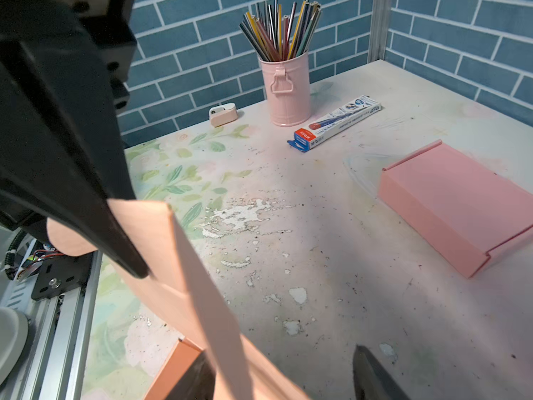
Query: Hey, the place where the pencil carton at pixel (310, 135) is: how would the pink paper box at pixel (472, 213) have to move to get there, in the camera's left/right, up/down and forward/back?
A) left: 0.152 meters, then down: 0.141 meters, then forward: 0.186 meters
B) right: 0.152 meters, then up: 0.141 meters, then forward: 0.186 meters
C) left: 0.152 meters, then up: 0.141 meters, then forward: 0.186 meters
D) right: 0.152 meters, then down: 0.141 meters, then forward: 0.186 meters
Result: C)
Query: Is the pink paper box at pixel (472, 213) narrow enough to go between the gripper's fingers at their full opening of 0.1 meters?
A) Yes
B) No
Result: B)
